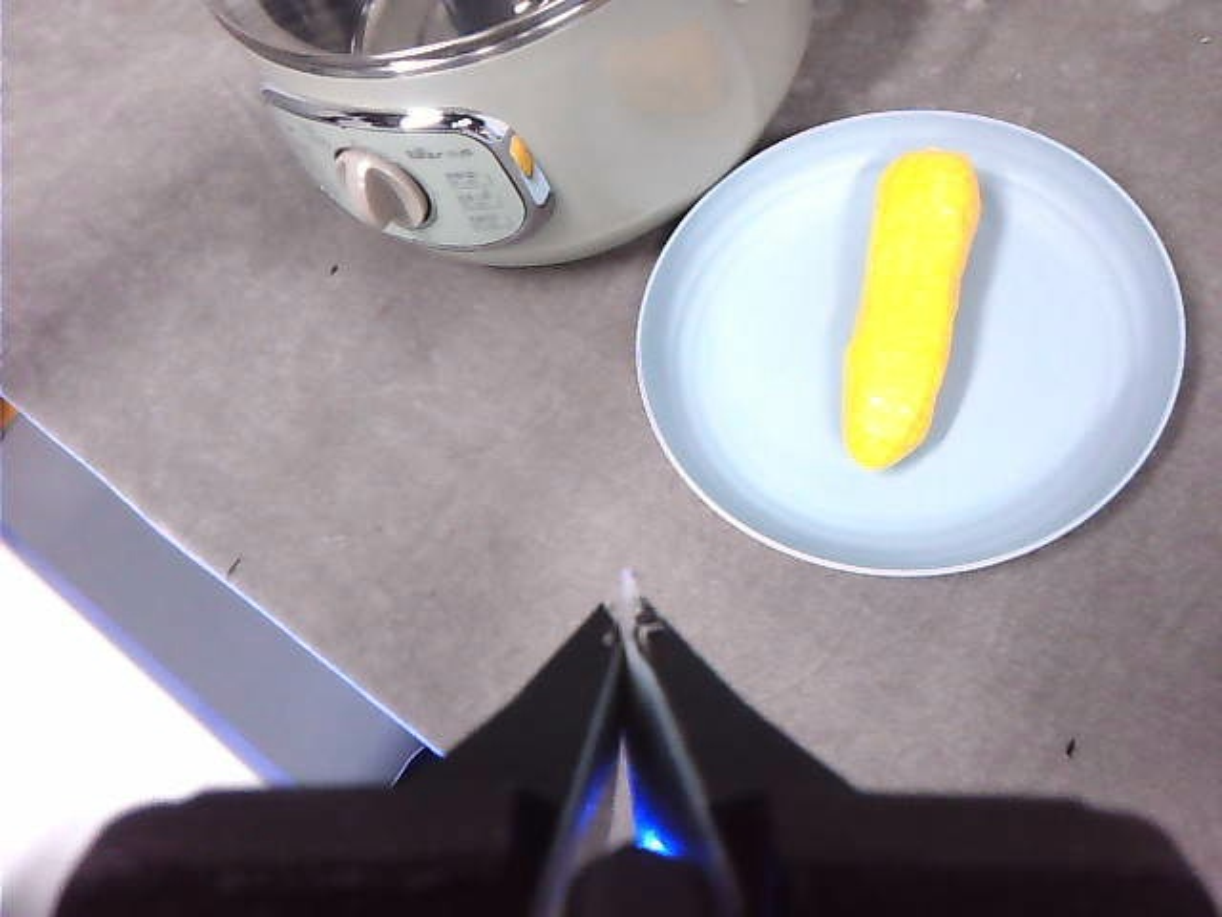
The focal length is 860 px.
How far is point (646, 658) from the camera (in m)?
0.108
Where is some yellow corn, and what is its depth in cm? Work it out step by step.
Position in the image: (927, 205)
Opposite edges: (877, 467), (938, 149)
Apparent size = √((938 - 877)² + (467 - 149)²) = 324 px
Physical size ≈ 12.7 cm
Distance = focal length · physical size / apparent size = 860 · 12.7 / 324 = 33.7 cm
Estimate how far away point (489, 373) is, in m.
0.400
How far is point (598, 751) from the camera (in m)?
0.100
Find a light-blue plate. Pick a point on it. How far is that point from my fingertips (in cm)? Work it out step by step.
Where the fingertips would meet: pixel (625, 622), depth ≈ 13.4 cm
Light-blue plate: pixel (1066, 363), depth ≈ 33.0 cm
Forward = object depth - fingertip depth = 33.0 - 13.4 = 19.6 cm
Right of the fingertips ≈ 16.8 cm
Down from the fingertips ≈ -6.1 cm
Distance = √(forward² + right² + down²) = √(19.6² + 16.8² + (-6.1)²) = 26.5 cm
